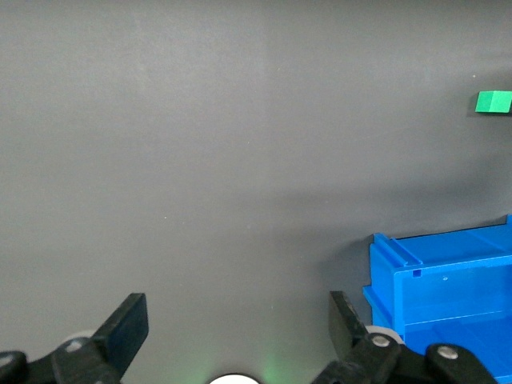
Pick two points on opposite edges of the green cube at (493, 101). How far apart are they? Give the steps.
True size ≈ 3.8 cm
Endpoints: (493, 90), (493, 113)
Apparent size = 113 - 90 = 23 px
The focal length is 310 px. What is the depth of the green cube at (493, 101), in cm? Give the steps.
Depth = focal length * true size / apparent size = 310 * 3.8 / 23 = 51.2 cm
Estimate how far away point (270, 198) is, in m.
0.588
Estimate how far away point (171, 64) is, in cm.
52.3
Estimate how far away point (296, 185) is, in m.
0.584
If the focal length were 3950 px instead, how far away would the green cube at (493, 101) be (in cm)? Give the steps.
Depth = focal length * true size / apparent size = 3950 * 3.8 / 23 = 652.6 cm
